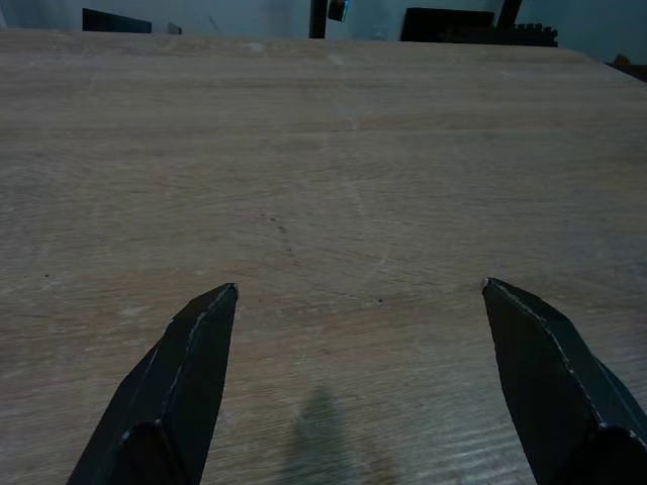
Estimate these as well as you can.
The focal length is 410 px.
How far away does the surface at <359, 326> sit from the point where this was shot? 17.5 cm
Tell me if the surface at <438, 100> is nearer to the camera than 70 cm. True or false? True
closer to camera: the surface at <396, 456> or the surface at <200, 256>? The surface at <396, 456>
Of the surface at <570, 209> and the surface at <95, 368>, which lies nearer to the camera? The surface at <95, 368>
Distance between the surface at <200, 256> and the surface at <495, 319> please 14.4 cm
How distant is the surface at <570, 209> from the surface at <396, 456>? 20.7 cm
